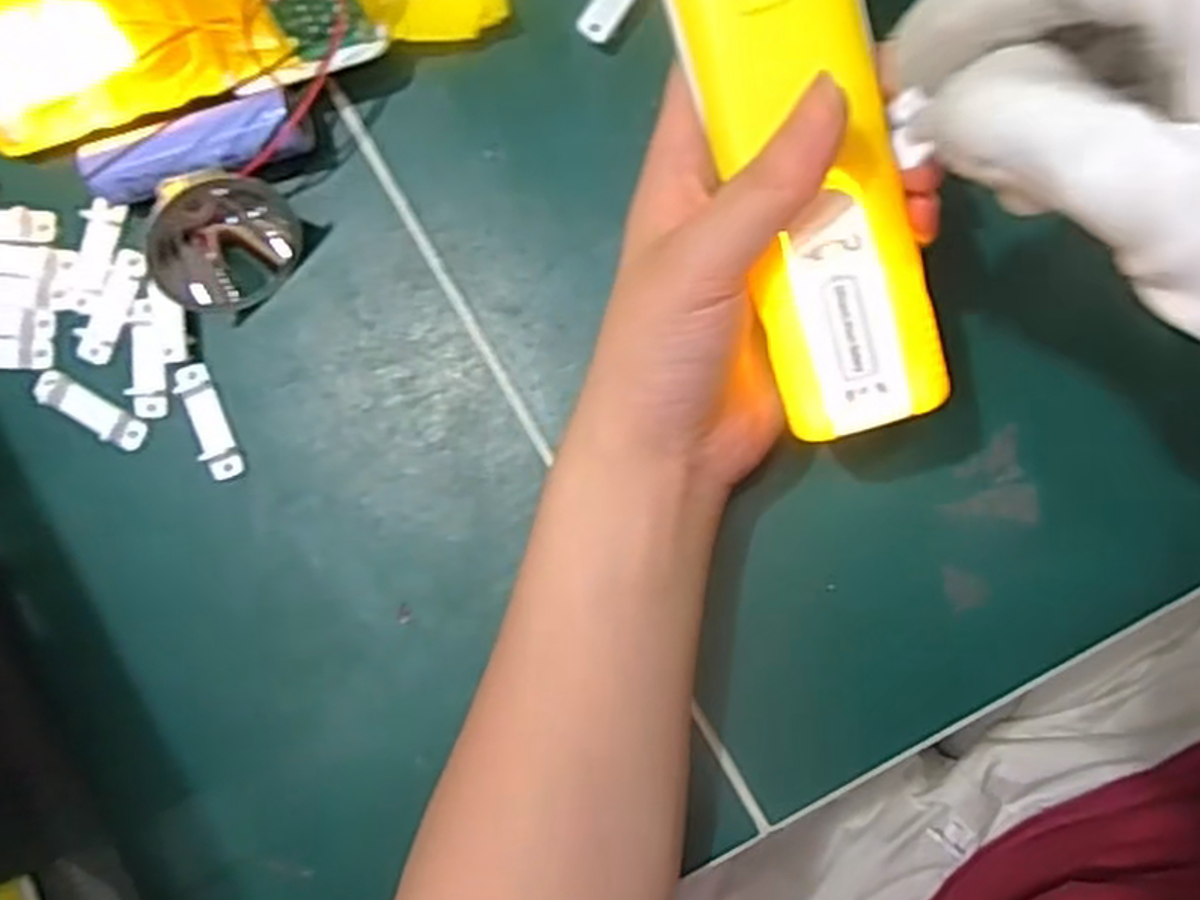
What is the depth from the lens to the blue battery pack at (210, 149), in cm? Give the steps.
Opposite edges: (83, 182), (309, 115)
True size across the view ≈ 7.2 cm
Size in pixels = sqrt((309 - 83)^2 + (182 - 115)^2) = 236 px
Focal length ≈ 980 px
Distance = focal length * true size / size in pixels = 980 * 7.2 / 236 = 29.9 cm
